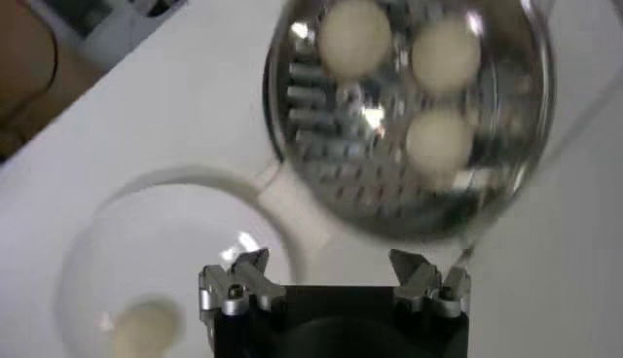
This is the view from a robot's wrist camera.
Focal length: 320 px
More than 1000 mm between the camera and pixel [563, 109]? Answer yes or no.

No

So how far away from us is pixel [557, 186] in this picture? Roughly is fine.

53 cm

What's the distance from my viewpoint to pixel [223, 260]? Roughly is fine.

47 cm

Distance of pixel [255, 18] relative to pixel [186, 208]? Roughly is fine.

29 cm

